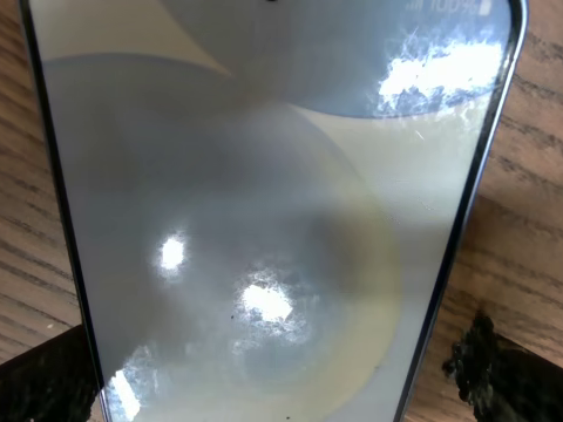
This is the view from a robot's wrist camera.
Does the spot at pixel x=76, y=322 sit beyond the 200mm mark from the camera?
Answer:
no
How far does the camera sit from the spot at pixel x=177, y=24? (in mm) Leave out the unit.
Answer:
61
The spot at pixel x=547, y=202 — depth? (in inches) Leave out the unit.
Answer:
3.0
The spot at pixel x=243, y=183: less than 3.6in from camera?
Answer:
yes
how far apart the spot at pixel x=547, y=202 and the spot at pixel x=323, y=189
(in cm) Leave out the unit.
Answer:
4.8
